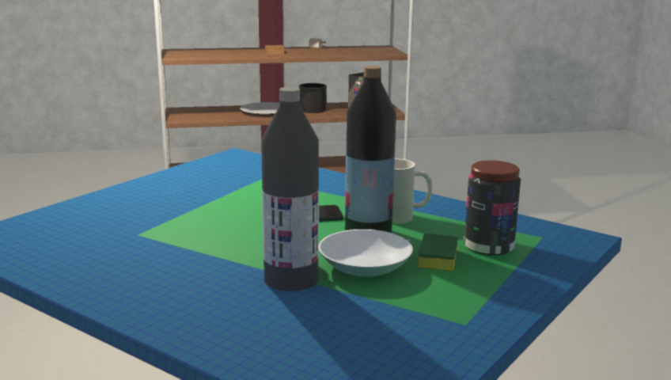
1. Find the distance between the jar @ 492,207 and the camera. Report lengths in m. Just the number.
1.31
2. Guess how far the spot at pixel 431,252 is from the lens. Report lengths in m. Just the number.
1.28
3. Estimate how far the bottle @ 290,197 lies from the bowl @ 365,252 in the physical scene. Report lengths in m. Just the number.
0.24
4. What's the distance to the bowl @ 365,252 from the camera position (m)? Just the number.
1.33
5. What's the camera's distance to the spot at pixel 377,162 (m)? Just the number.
1.34
